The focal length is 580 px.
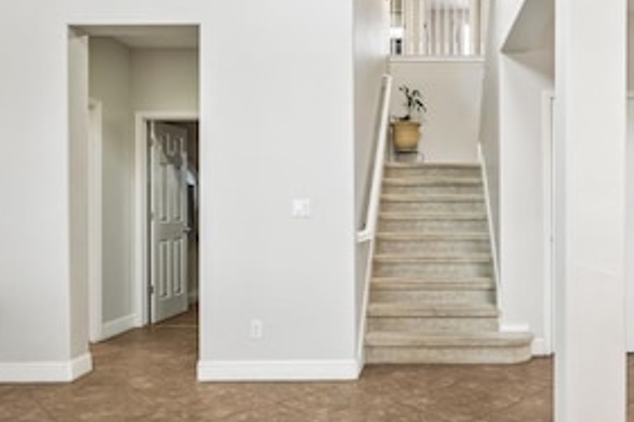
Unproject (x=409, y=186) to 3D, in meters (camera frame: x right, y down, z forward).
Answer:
(0.96, -0.25, 5.66)

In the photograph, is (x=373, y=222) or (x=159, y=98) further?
(x=159, y=98)

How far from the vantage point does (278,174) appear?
417 centimetres

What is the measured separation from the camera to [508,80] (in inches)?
178

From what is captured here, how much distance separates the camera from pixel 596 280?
219 centimetres

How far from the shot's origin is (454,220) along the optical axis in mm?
5276

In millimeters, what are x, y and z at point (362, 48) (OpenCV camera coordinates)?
(386, -1256, 4457)

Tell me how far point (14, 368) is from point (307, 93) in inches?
108

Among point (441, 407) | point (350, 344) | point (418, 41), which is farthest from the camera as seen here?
point (418, 41)

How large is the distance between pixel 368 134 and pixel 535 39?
158 centimetres

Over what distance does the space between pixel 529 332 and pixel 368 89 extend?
7.80 ft

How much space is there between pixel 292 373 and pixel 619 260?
2536mm

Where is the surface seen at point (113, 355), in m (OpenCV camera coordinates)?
(-1.53, 1.14, 5.08)

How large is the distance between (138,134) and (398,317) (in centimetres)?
316

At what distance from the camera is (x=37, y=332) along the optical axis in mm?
4490

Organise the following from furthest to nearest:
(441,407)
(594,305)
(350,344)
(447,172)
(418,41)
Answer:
1. (418,41)
2. (447,172)
3. (350,344)
4. (441,407)
5. (594,305)

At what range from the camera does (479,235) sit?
199 inches

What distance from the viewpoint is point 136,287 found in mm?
6163

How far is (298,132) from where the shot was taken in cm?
414

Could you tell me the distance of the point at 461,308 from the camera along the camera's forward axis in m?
4.49

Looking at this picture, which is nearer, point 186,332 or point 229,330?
point 229,330

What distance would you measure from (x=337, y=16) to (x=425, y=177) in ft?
7.07

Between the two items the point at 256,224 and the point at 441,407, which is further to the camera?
the point at 256,224
